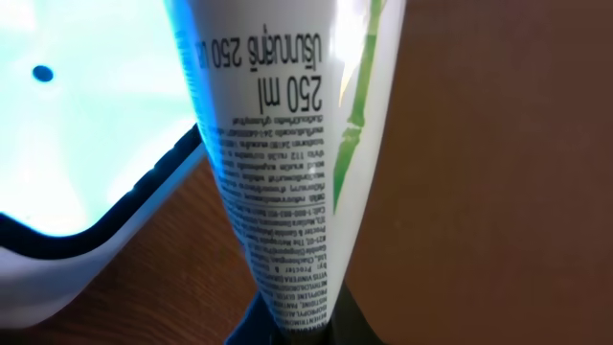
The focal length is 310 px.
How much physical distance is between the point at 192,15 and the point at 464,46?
149mm

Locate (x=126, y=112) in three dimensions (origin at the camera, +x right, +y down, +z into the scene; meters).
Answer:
(-0.052, -0.017, 0.090)

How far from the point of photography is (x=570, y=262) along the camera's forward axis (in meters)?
0.270

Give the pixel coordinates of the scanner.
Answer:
(76, 125)

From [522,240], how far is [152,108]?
29.9 cm

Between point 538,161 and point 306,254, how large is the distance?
8.08 inches

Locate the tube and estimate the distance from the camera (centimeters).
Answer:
(278, 143), 5.4 centimeters

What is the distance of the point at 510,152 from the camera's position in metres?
0.199

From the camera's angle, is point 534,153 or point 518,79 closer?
point 518,79

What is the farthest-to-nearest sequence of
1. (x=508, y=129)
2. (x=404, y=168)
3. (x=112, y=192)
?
(x=404, y=168)
(x=508, y=129)
(x=112, y=192)

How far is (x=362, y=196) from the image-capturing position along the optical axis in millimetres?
66

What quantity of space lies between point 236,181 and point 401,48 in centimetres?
14.2

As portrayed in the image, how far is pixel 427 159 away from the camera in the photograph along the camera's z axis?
22.2cm

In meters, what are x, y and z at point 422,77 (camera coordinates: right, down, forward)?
(0.067, -0.053, 0.175)

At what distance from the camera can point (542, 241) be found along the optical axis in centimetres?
25.8

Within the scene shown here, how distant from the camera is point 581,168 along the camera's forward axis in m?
0.194

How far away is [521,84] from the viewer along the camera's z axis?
0.164 metres

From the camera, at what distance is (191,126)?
0.347ft

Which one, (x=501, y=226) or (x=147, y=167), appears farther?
(x=501, y=226)
